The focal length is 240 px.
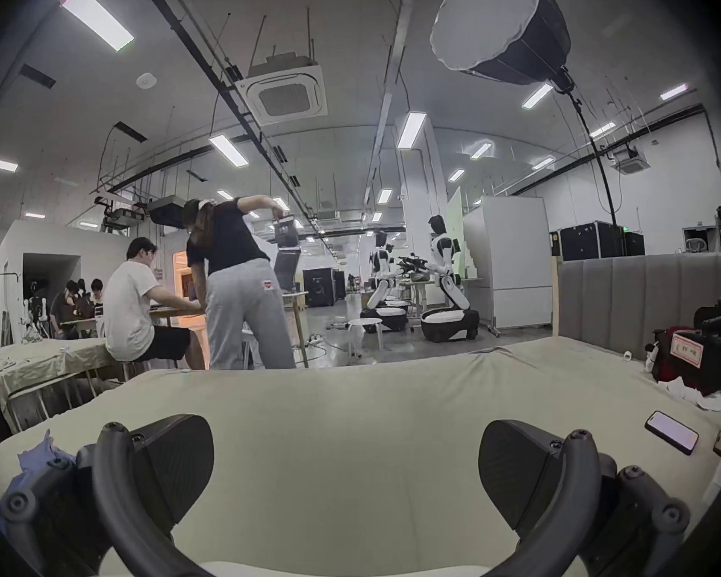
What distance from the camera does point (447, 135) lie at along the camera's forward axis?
584.0 cm

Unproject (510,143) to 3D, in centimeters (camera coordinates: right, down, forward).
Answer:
(477.0, -463.2, 593.0)

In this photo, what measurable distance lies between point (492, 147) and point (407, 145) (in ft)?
13.342

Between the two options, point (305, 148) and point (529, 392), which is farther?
point (305, 148)

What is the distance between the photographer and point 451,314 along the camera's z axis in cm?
275.1

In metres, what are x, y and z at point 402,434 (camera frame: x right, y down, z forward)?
(0.089, 0.295, 0.433)

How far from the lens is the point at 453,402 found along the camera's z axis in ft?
1.758

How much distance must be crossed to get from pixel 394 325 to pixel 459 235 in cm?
167.5

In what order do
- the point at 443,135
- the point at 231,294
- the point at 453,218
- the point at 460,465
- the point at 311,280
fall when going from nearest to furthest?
the point at 460,465
the point at 231,294
the point at 453,218
the point at 443,135
the point at 311,280

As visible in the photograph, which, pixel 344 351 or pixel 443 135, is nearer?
pixel 344 351

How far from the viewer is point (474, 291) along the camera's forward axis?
3381mm

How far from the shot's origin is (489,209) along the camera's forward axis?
106.82 inches

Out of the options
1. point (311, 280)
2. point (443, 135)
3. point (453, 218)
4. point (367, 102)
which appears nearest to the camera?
point (453, 218)

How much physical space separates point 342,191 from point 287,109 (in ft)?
19.522

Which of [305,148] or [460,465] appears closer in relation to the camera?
[460,465]

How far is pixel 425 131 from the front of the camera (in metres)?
5.500

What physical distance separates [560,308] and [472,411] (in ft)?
2.663

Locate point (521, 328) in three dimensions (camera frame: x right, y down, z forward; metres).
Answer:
(2.186, 0.502, 2.809)

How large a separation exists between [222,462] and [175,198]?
6.757 meters

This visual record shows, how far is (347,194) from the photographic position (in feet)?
28.100

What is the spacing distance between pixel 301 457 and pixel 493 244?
308.3cm

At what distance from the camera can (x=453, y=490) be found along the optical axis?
258 millimetres

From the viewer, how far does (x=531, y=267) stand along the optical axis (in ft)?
8.767
